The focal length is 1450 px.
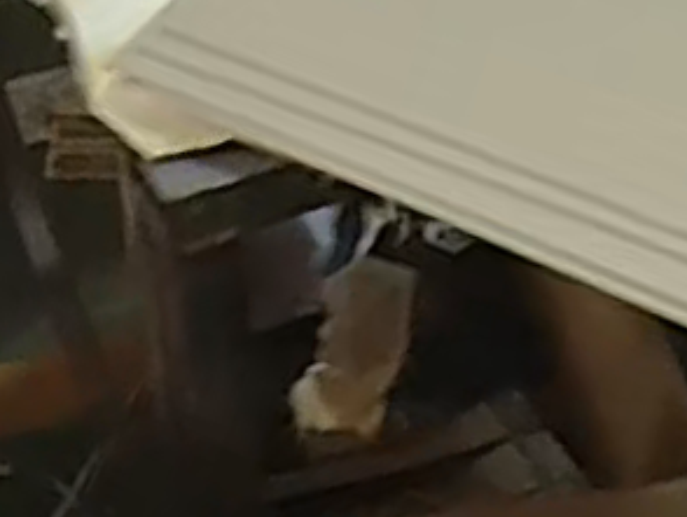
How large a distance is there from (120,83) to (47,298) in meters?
1.015

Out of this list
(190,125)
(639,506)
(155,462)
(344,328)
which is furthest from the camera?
(155,462)

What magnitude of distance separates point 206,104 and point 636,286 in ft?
0.629

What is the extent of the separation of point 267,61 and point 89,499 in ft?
3.372

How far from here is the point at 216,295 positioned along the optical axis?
60.41 inches

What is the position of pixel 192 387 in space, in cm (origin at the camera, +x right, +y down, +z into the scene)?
(-16.0, 13.6, 153.9)

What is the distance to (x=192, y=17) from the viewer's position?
0.620m

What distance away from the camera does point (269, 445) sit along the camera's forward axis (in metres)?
1.479

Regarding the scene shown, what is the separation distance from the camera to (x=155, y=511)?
1517mm

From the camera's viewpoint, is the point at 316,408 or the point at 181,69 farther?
the point at 316,408

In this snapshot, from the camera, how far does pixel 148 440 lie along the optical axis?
1550 mm

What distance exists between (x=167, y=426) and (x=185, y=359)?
7.4 cm

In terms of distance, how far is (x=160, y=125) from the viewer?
1.996 feet

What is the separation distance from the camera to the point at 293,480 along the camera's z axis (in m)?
1.461

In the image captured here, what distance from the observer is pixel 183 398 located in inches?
60.71

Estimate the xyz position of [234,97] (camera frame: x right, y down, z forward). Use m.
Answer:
(-0.045, -0.067, 0.603)

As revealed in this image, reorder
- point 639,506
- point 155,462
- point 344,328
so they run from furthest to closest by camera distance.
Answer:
1. point 155,462
2. point 639,506
3. point 344,328

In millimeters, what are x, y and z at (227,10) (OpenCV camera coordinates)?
(-50, -108, 626)

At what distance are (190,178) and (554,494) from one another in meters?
0.873

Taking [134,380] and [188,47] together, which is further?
[134,380]

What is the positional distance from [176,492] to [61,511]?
14.0 centimetres

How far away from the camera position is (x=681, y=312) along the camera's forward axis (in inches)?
23.56

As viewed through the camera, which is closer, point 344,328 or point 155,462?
point 344,328
